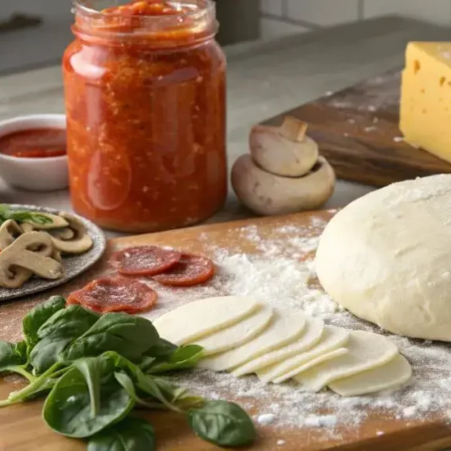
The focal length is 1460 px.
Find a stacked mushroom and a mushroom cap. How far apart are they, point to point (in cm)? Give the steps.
Stacked mushroom: pixel (282, 171), depth ≈ 94.7 cm
Mushroom cap: pixel (281, 188), depth ≈ 94.7 cm
Difference across the image ≈ 1.1 cm
Depth difference = 94.7 - 94.7 = 0.0 cm
Distance = √(difference across the image² + depth difference²) = √(1.1² + 0.0²) = 1.1 cm
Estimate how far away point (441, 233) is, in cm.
81.5
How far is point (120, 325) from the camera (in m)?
0.75
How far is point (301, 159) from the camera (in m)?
0.94
